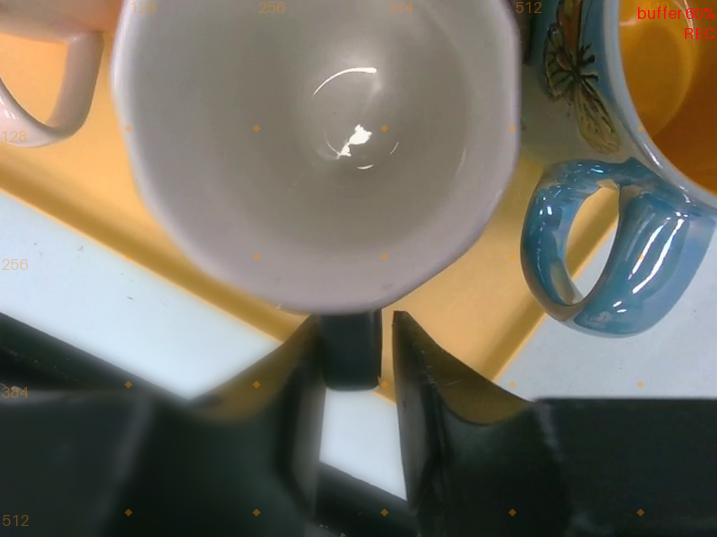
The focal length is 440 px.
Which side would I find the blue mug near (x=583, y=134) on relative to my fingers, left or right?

Right, as far as I can tell.

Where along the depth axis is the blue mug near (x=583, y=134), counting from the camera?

I'd estimate 4.0 in.

